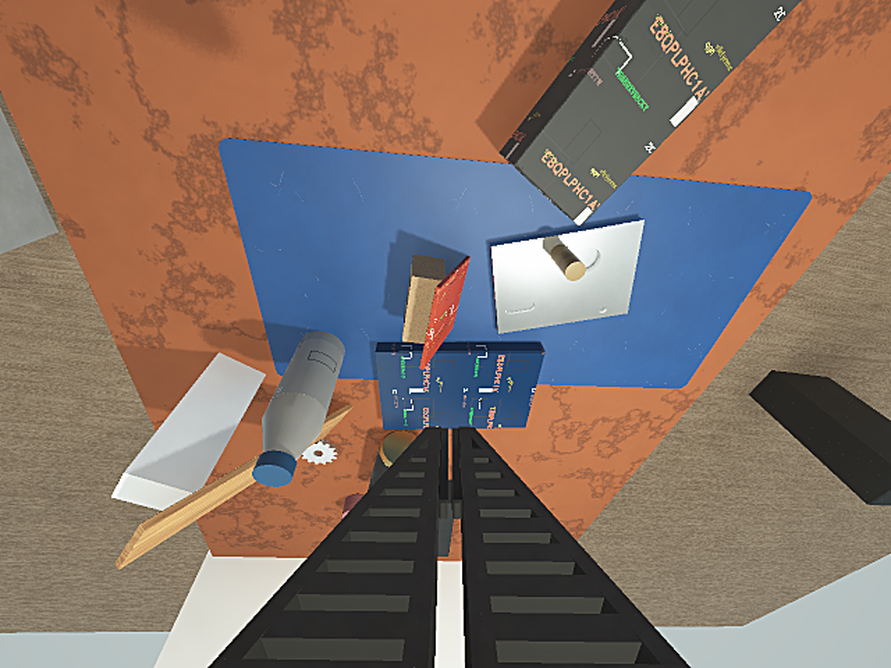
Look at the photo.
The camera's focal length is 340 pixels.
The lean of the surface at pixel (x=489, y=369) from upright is 90 degrees.
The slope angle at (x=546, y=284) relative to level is 0 degrees.
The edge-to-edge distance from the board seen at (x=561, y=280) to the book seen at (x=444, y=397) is 1.9 centimetres.
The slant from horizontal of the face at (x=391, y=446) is 90 degrees.
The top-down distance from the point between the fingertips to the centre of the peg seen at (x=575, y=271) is 13.3 centimetres.
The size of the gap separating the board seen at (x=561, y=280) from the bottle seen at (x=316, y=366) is 18.1 centimetres.
